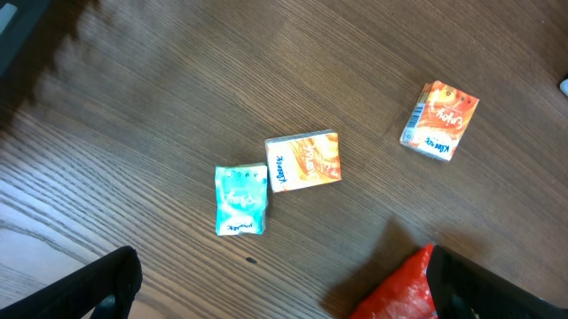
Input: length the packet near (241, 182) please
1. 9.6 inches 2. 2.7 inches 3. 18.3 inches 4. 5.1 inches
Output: 2
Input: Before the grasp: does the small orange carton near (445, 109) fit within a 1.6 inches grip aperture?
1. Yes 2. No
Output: 2
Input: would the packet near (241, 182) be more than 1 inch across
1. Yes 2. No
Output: 1
